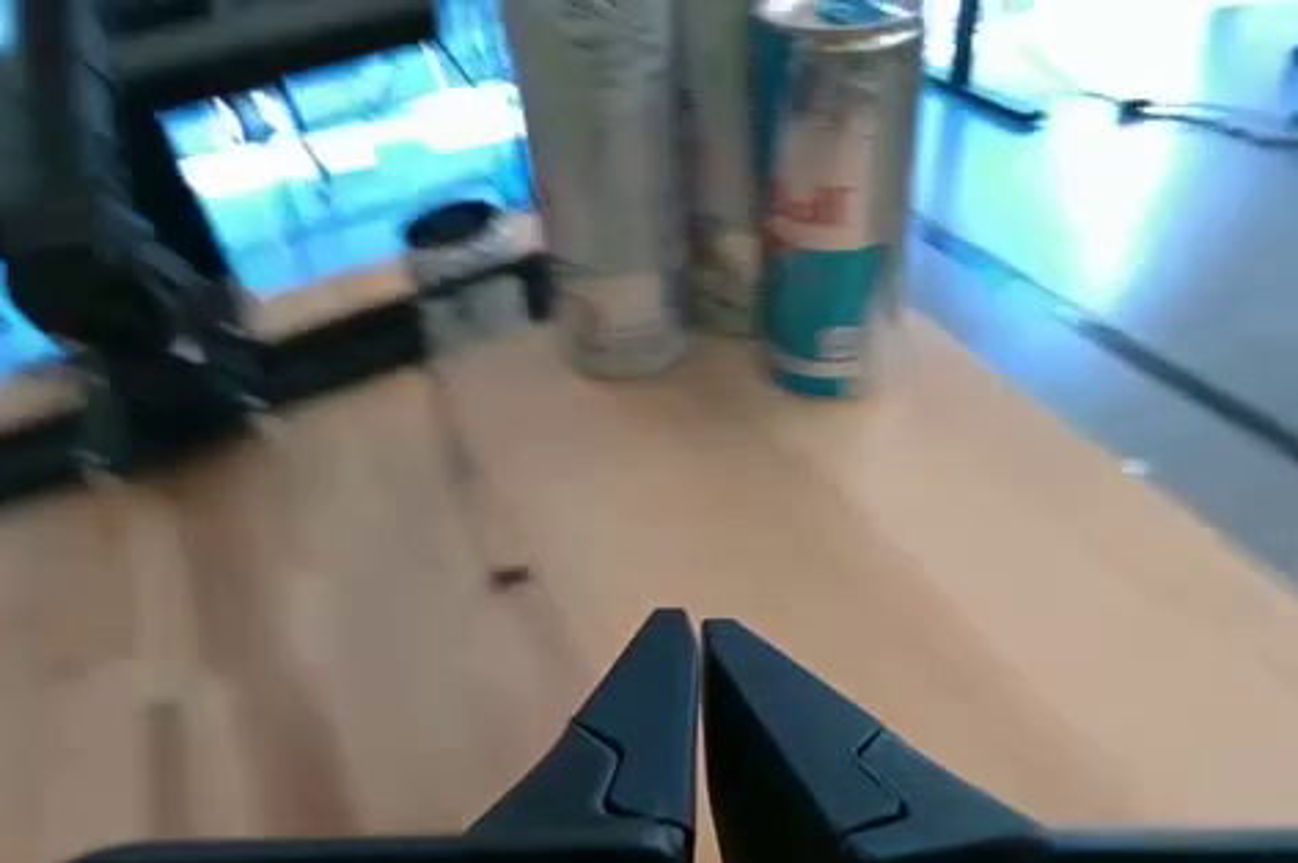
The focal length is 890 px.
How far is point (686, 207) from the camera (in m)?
0.339
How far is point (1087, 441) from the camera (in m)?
0.310
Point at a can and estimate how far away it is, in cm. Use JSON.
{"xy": [840, 45], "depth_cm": 25.9}
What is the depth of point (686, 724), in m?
0.075
